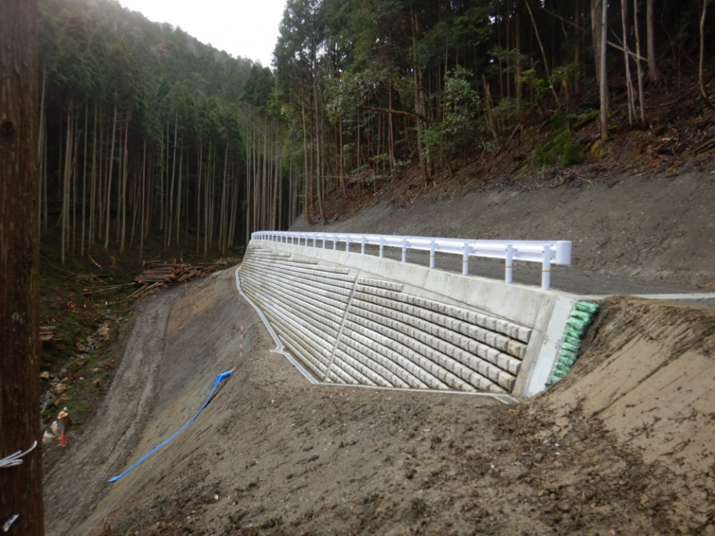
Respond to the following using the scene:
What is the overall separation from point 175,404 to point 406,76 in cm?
1919

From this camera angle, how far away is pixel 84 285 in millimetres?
24156

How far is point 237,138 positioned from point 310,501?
161 feet

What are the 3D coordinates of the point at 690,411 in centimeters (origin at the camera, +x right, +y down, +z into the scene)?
(239, 103, 312)

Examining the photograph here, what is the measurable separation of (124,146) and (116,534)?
35898mm

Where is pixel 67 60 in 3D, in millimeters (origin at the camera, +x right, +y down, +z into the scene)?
(-16468, -11775, 24594)

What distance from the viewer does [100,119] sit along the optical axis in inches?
1145

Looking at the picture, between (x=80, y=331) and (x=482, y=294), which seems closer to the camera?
(x=482, y=294)

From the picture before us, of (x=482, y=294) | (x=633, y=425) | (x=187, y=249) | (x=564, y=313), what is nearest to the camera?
(x=633, y=425)

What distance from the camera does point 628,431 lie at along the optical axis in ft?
10.8

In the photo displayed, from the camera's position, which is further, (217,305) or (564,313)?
(217,305)

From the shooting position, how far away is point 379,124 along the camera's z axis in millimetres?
27641

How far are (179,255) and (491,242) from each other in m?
36.6

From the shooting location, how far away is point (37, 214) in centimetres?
285

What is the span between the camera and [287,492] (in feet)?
13.8

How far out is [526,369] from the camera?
16.7ft

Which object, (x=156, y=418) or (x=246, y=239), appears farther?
(x=246, y=239)

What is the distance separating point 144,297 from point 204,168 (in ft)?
80.7

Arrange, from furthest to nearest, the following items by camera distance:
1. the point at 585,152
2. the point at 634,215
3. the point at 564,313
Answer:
the point at 585,152 > the point at 634,215 > the point at 564,313

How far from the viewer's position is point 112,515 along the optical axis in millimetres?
5969

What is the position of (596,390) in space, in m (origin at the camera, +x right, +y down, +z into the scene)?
(2.17, 1.11, 3.93)

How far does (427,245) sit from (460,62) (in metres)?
17.0

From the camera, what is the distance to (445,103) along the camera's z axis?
19.1 meters
